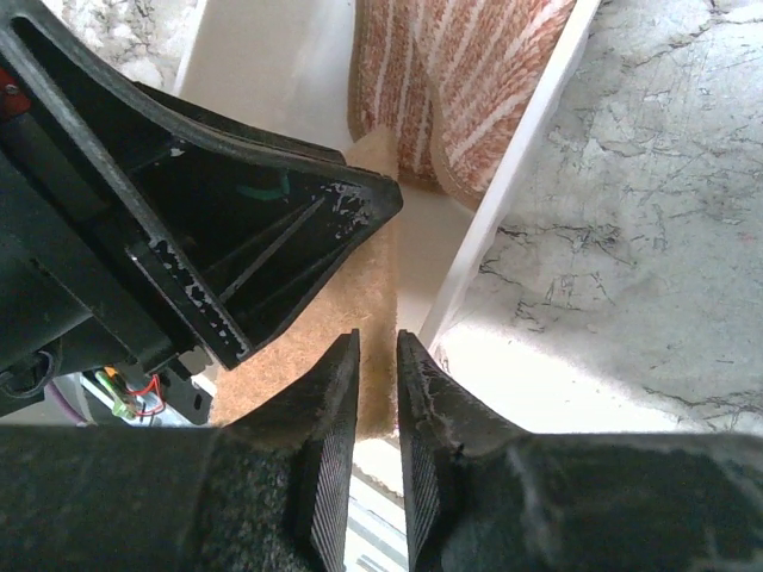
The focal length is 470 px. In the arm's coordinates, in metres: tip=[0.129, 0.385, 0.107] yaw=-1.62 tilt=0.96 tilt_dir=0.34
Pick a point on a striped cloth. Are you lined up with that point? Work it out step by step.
Striped cloth: at (446, 72)
Going straight down, the gripper lands at: (465, 322)
Gap right in the picture: about 0.013 m (as if seen from straight overhead; perspective puts the point's pixel left of the landing spot)
Gap up in the picture: about 0.099 m
Picture right, in the arm's axes = (cos(yaw), sin(yaw)) = (cos(-1.62), sin(-1.62)) = (-0.049, -0.999)
Picture up, in the arm's axes = (-sin(yaw), cos(yaw)) = (0.999, -0.049)
Move = gap right * picture right + gap up * picture up = 0.013 * (-0.049, -0.999) + 0.099 * (0.999, -0.049) = (0.098, -0.018) m
Goal = tip + move = (0.129, 0.385) + (0.098, -0.018) = (0.227, 0.367) m
Length of the move = sqrt(0.098^2 + (-0.018)^2) = 0.100 m
Lined up (within 0.02 m)? 0.100 >= 0.02, so no
